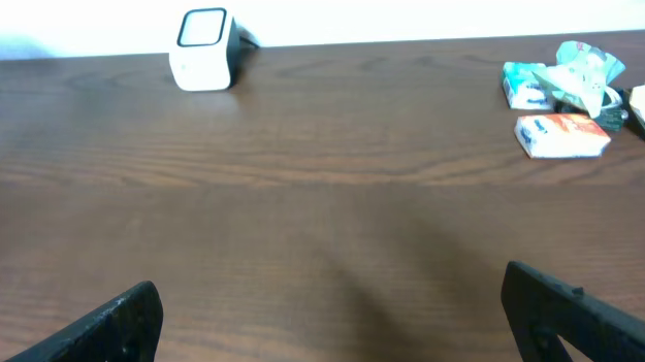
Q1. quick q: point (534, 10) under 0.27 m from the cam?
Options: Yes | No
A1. No

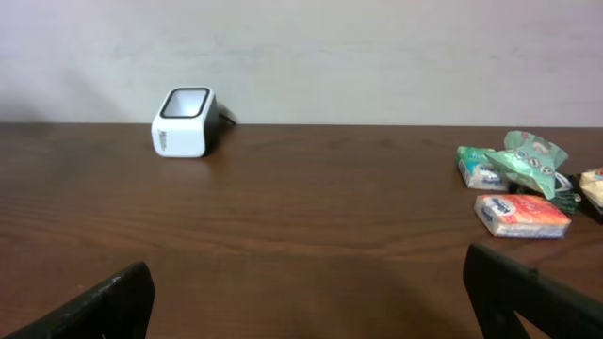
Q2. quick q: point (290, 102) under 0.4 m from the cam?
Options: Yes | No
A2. No

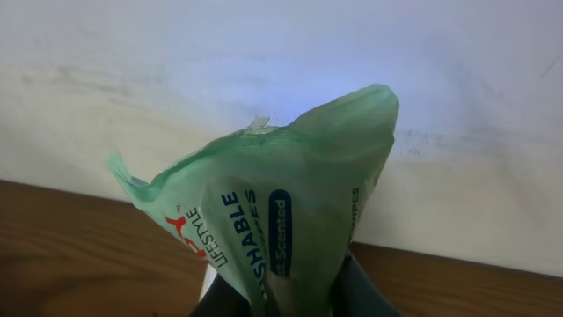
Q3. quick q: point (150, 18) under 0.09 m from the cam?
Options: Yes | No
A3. No

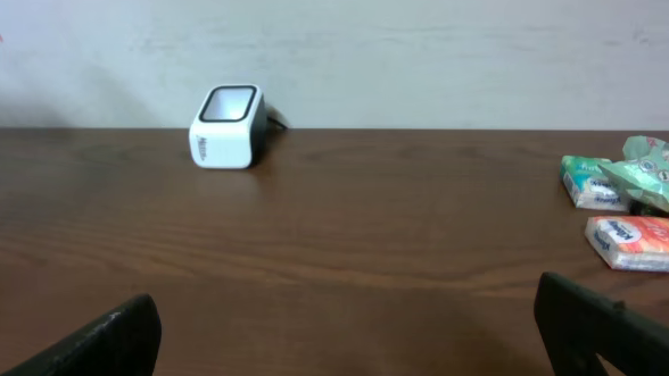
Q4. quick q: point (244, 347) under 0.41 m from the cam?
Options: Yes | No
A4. Yes

